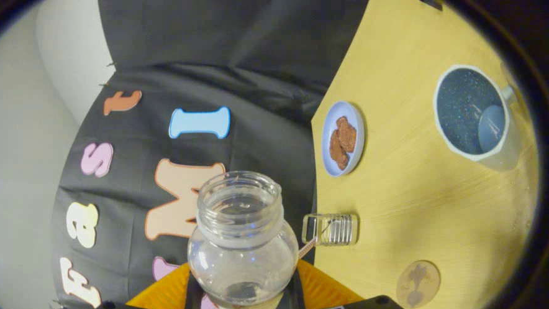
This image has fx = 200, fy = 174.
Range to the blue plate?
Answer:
It's about 0.494 meters away.
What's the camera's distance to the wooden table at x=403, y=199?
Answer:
Around 0.261 meters.
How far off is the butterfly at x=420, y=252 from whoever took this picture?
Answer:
I can't see the butterfly here.
